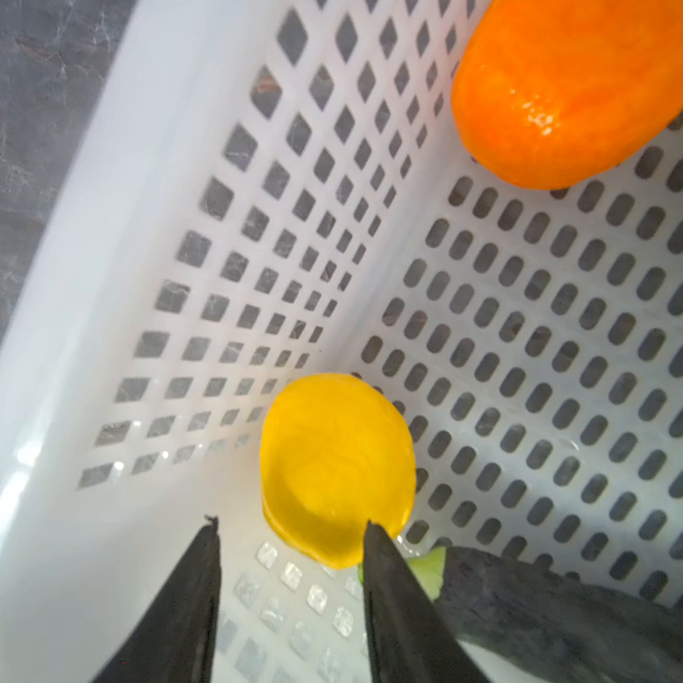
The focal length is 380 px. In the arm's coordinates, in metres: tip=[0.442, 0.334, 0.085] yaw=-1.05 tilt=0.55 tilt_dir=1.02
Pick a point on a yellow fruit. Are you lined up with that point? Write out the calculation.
Yellow fruit: at (338, 467)
Going straight down, the gripper lands at: (297, 525)
Error right in the image ≈ 0.011 m
Error up in the image ≈ 0.015 m
Image right, in the arm's axes = (cos(yaw), sin(yaw)) = (cos(-1.05), sin(-1.05)) = (0.498, -0.867)
Image up, in the arm's axes = (-sin(yaw), cos(yaw)) = (0.867, 0.498)
Move = error right * image right + error up * image up = 0.011 * (0.498, -0.867) + 0.015 * (0.867, 0.498) = (0.018, -0.002) m
Target = tip + move = (0.442, 0.334) + (0.018, -0.002) = (0.460, 0.332) m
Distance to move = sqrt(0.018^2 + (-0.002)^2) = 0.018 m
Lined up (within 0.02 m)? 0.018 < 0.02, so yes
